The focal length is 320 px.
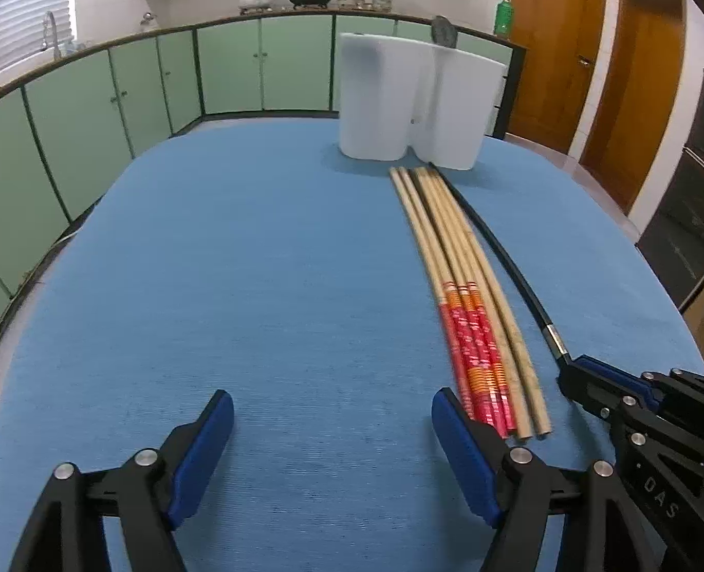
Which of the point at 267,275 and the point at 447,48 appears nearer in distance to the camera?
the point at 267,275

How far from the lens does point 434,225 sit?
21.4 centimetres

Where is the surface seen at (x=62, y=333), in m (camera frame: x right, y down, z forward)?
(-0.172, 0.025, 0.127)

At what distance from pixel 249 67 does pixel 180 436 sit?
2218 millimetres

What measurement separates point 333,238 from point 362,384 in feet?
0.326

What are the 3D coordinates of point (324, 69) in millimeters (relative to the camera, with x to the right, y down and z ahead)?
(-146, -1369, 1634)

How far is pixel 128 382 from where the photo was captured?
11.7 cm

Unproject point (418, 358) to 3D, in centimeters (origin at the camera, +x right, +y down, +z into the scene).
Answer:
(3.1, 3.4, 14.4)

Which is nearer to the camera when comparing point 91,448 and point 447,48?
point 91,448

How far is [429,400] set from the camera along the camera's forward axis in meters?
0.130

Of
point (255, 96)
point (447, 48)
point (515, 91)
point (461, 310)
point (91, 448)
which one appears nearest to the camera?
point (91, 448)

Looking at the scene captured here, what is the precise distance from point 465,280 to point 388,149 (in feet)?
0.532

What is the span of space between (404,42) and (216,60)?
6.918 feet

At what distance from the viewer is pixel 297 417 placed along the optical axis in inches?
4.69

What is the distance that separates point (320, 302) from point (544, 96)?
2872 mm

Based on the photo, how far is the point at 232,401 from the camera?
110 millimetres

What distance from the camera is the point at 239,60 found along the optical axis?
1.576 meters

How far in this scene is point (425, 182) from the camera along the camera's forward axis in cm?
25.4

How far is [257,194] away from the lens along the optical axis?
0.753 ft

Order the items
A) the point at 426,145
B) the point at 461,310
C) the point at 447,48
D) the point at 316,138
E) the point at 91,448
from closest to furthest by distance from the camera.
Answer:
the point at 91,448
the point at 461,310
the point at 447,48
the point at 426,145
the point at 316,138

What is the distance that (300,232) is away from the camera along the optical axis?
0.200m

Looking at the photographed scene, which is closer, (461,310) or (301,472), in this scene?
(301,472)

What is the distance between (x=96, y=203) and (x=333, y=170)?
1430 millimetres
